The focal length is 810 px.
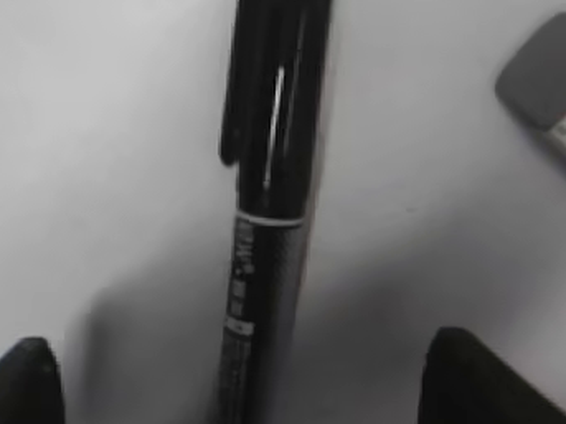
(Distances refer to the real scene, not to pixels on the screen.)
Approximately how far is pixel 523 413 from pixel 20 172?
0.258 ft

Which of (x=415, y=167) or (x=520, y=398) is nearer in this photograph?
(x=520, y=398)

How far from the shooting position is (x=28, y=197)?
12.3 centimetres

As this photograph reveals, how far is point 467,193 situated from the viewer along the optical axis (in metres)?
0.120

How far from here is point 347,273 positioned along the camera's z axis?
0.406ft

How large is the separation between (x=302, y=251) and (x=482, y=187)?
0.092 ft

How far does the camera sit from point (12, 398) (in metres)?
0.096

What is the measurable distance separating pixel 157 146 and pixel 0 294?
3.5cm

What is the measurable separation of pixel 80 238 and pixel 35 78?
2.5 cm

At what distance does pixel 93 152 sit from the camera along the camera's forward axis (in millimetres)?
121

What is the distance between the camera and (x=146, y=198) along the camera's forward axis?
122 mm

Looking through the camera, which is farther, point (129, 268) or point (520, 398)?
point (129, 268)

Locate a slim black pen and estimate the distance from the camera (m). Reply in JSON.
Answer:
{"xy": [264, 244], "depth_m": 0.113}

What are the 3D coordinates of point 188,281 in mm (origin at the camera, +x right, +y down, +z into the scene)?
(-15, 11, 125)

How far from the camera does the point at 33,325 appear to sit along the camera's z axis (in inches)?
5.01

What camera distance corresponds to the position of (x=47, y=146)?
4.77 inches

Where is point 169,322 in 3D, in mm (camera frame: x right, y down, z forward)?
(-18, 17, 126)
